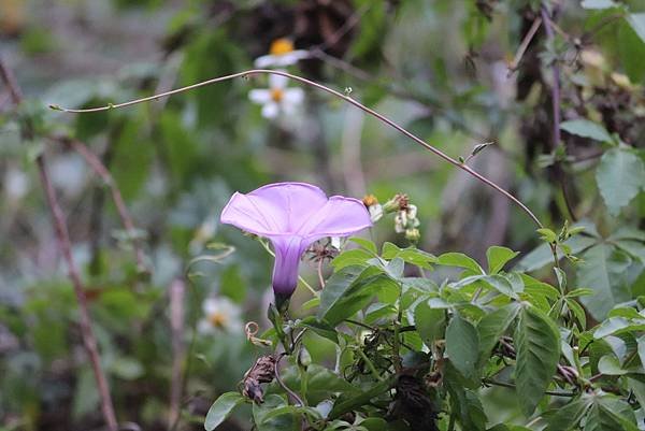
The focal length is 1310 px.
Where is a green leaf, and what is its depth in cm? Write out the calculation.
Location: (534, 356)
Opposite edges: (529, 415), (538, 311)
Apparent size = √((538 - 529)² + (415 - 311)²) = 104 px
True size ≈ 3.6 cm
Depth = focal length × true size / apparent size = 1310 × 3.6 / 104 = 45.3 cm
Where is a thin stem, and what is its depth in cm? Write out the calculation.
Location: (338, 95)
Opposite edges: (54, 108), (540, 224)
Apparent size = √((540 - 54)² + (224 - 108)²) = 500 px
True size ≈ 19.6 cm
Depth = focal length × true size / apparent size = 1310 × 19.6 / 500 = 51.4 cm
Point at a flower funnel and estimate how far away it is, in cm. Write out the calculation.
Location: (294, 224)
Opposite edges: (221, 221), (369, 217)
Apparent size = √((369 - 221)² + (221 - 217)²) = 148 px
True size ≈ 5.5 cm
Depth = focal length × true size / apparent size = 1310 × 5.5 / 148 = 48.7 cm
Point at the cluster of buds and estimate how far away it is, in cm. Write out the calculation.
Location: (400, 216)
Opposite edges: (366, 196), (420, 234)
Apparent size = √((420 - 366)² + (234 - 196)²) = 66 px
True size ≈ 2.7 cm
Depth = focal length × true size / apparent size = 1310 × 2.7 / 66 = 53.6 cm
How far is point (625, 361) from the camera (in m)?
0.471
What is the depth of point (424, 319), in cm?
46.3
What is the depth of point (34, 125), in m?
0.731
